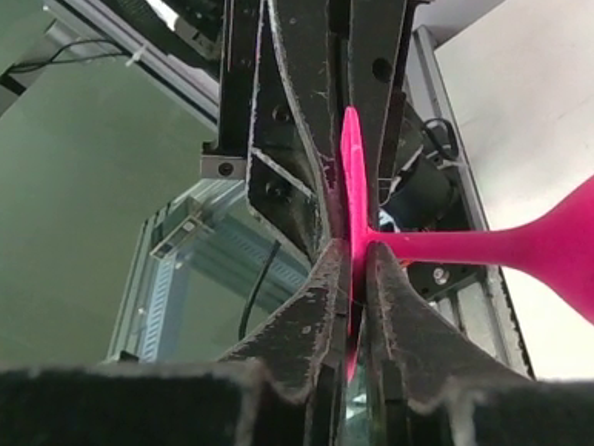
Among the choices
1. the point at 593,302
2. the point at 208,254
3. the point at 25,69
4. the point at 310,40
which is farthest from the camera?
the point at 208,254

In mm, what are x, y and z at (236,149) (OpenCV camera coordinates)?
(-24, -30, 246)

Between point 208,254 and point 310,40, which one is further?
point 208,254

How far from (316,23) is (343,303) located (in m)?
0.123

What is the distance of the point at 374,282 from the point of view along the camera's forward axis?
0.113m

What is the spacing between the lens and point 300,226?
21.1 cm

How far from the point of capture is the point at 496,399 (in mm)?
33

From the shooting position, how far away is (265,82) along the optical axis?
0.220 metres

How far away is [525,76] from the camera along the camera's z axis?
22.49 inches

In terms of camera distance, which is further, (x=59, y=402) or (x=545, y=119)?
(x=545, y=119)

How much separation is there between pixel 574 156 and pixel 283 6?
1.200 feet

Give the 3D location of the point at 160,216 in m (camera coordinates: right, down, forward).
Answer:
(-0.218, -0.013, 1.006)

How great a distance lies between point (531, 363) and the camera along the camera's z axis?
41.6 cm

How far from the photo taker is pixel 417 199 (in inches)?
20.50

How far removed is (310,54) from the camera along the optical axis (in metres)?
0.198

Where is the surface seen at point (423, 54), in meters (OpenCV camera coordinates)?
(0.156, -0.208, 0.718)

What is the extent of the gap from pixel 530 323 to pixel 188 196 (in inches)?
25.50

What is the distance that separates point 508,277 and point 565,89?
0.627 feet

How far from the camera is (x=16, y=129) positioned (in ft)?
3.377

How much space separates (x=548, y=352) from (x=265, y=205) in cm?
27.7

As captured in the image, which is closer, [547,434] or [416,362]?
[547,434]

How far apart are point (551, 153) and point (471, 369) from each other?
0.474 metres

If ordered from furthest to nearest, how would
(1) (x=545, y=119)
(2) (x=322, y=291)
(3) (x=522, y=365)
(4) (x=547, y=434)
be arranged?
(1) (x=545, y=119), (3) (x=522, y=365), (2) (x=322, y=291), (4) (x=547, y=434)
